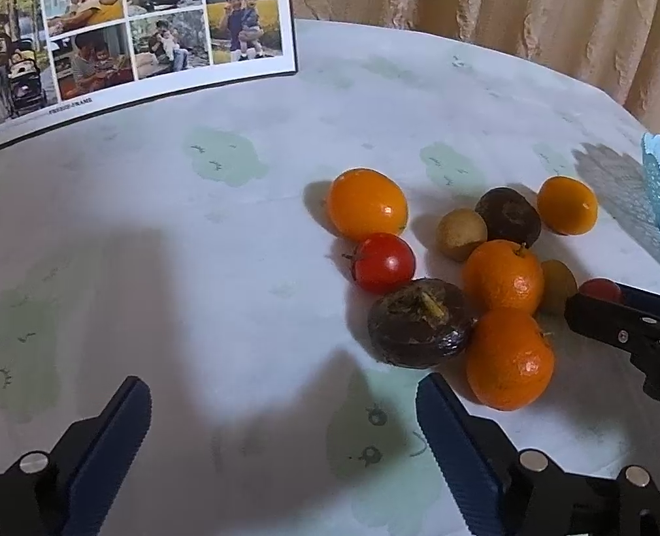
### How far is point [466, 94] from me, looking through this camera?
14.5 inches or so.

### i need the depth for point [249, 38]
That's 11.9 inches.

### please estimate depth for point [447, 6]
Roughly 23.1 inches.

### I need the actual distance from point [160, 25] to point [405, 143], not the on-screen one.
~8.4 inches

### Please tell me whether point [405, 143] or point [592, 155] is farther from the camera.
It would be point [592, 155].

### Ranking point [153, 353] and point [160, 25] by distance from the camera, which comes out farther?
I'd go with point [160, 25].

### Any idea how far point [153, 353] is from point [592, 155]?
Around 16.6 inches, point to point.

